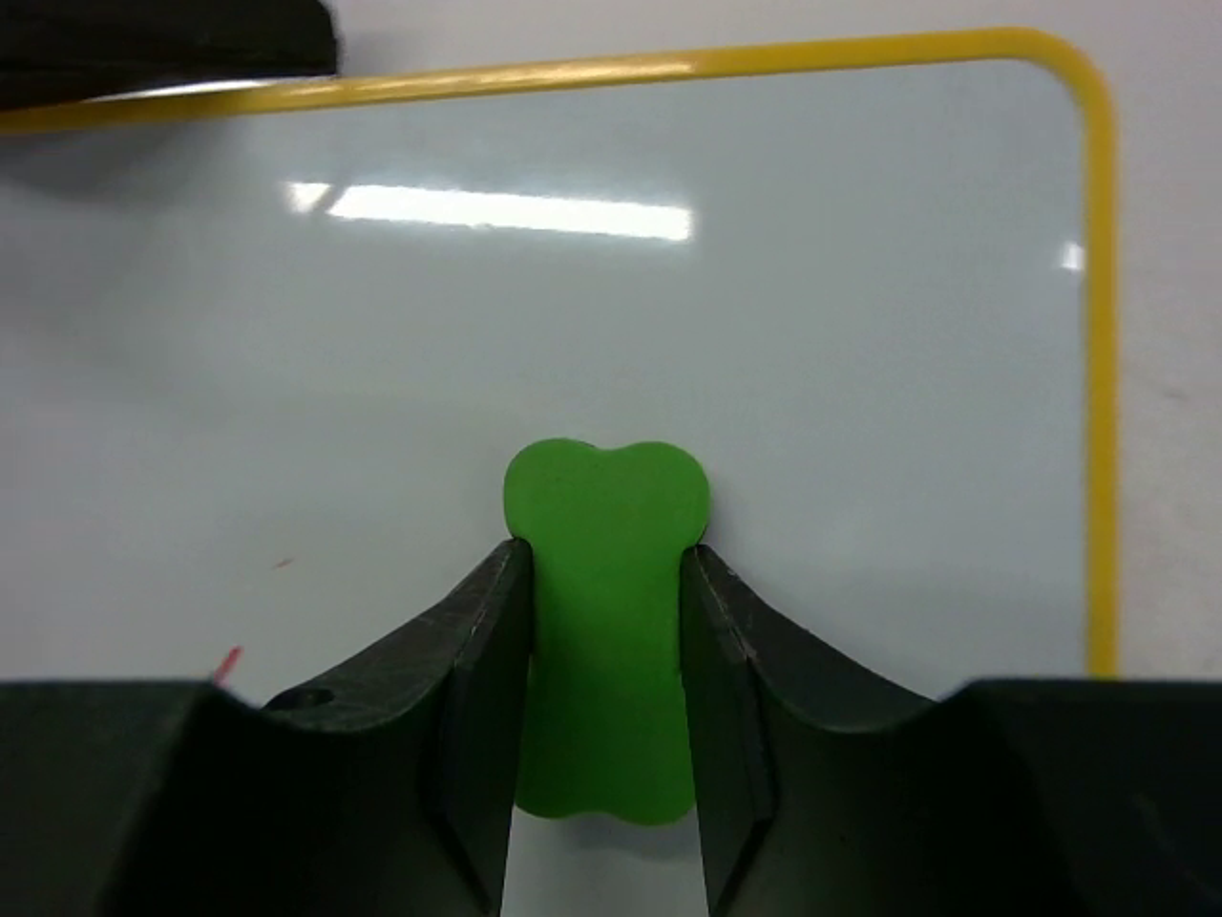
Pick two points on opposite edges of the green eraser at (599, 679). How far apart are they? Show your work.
Physical size ≈ 6.6 cm
Opposite edges: (594, 810), (609, 451)
Apparent size = √((609 − 594)² + (810 − 451)²) = 359 px
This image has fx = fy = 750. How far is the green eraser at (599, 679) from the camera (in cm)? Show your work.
Depth = focal length × physical size ÷ apparent size = 750 × 6.6 ÷ 359 = 13.8 cm
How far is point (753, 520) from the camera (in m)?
0.147
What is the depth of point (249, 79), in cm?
16.5
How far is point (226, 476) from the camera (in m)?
0.158
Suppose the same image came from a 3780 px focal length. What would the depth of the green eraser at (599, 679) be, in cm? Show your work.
Depth = focal length × physical size ÷ apparent size = 3780 × 6.6 ÷ 359 = 69.5 cm
